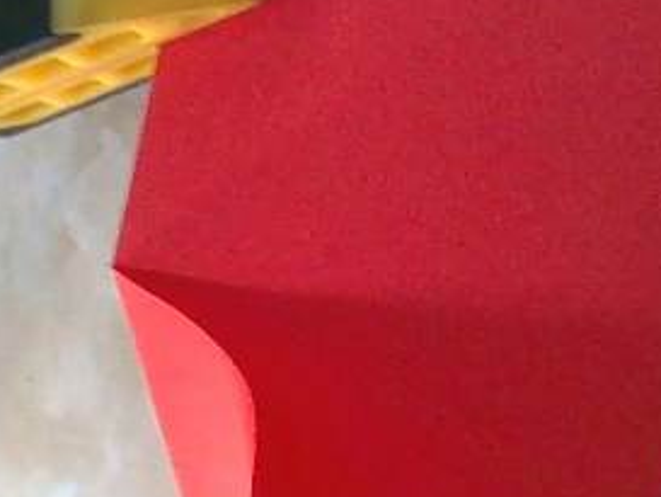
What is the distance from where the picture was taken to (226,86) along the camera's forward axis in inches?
6.40

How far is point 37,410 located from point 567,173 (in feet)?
0.52

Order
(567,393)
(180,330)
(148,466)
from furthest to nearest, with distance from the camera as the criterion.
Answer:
(148,466), (180,330), (567,393)

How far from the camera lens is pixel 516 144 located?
14.8 cm

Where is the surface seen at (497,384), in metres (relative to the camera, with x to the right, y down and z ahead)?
(0.025, 0.020, 0.144)

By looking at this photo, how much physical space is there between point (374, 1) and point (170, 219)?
0.05 meters

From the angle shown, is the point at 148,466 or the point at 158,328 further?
the point at 148,466

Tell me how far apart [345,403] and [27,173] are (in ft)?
0.50

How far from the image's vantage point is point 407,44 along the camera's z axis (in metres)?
0.15

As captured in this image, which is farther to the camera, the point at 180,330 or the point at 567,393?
the point at 180,330

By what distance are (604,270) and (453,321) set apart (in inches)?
0.90

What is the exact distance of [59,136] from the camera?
0.26m

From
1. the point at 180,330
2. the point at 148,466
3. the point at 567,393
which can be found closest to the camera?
the point at 567,393

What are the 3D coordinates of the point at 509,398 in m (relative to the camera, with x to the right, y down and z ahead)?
(0.026, 0.022, 0.143)

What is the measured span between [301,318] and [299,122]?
32 millimetres

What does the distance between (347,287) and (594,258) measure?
0.123 ft

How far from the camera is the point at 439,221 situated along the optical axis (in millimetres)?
150

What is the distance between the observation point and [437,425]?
5.74 inches

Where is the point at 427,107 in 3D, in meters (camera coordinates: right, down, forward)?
(0.015, -0.022, 0.152)

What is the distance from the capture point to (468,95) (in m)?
0.15

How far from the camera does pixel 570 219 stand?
0.473 feet

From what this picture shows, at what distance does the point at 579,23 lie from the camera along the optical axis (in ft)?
0.48
